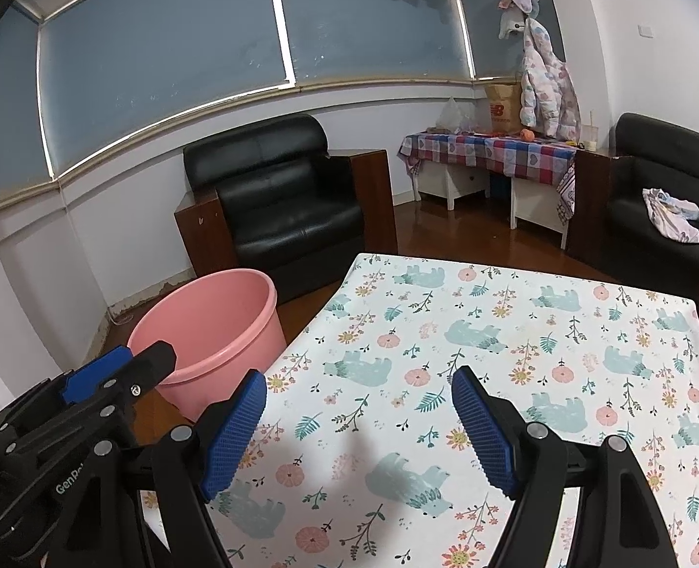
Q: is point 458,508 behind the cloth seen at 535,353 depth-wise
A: No.
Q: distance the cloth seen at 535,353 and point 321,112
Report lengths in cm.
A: 183.9 cm.
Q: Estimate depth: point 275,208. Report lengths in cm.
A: 137.4 cm.
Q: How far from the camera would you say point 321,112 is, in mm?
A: 1648 mm.
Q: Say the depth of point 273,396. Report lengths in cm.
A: 26.0 cm.
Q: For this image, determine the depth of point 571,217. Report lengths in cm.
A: 109.4 cm.
